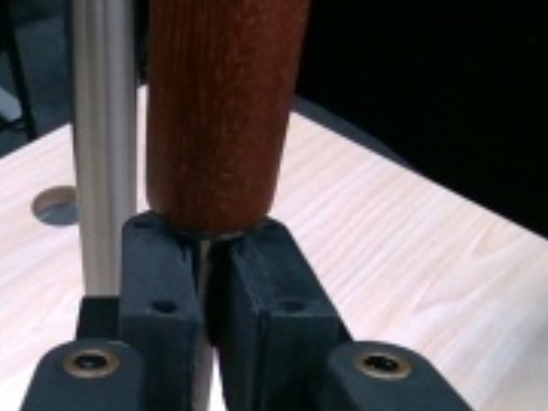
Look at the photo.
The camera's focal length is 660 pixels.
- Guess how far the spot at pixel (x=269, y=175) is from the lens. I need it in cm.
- Around 9.7 centimeters.
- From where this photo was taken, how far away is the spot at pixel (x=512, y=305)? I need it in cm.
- I'd say 50.5 centimeters.
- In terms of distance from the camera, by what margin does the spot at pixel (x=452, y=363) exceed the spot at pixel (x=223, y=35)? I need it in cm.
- The gap is 37.2 centimeters.
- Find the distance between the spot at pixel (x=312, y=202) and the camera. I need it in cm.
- About 56.2 centimeters.
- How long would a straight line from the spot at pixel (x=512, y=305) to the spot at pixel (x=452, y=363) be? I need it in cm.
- Roughly 7.9 centimeters in a straight line.
